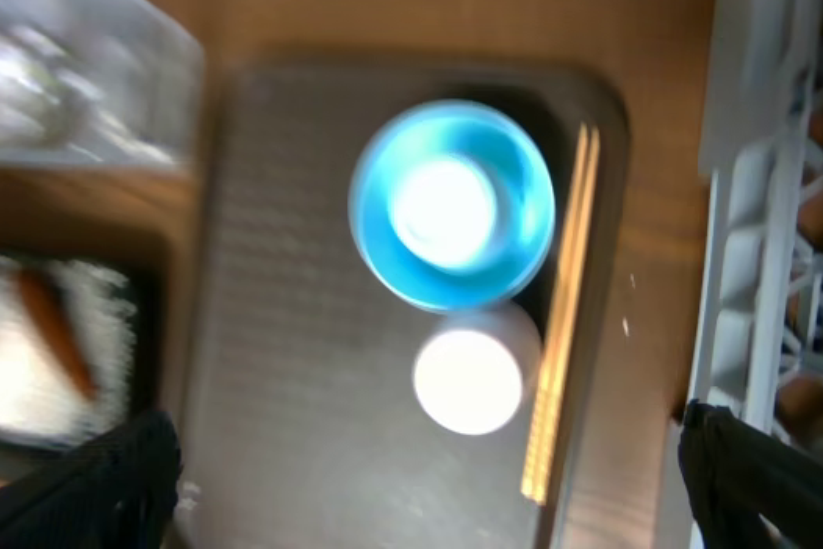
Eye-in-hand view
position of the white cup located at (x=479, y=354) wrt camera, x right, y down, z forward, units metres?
(0.031, 0.045, 0.256)
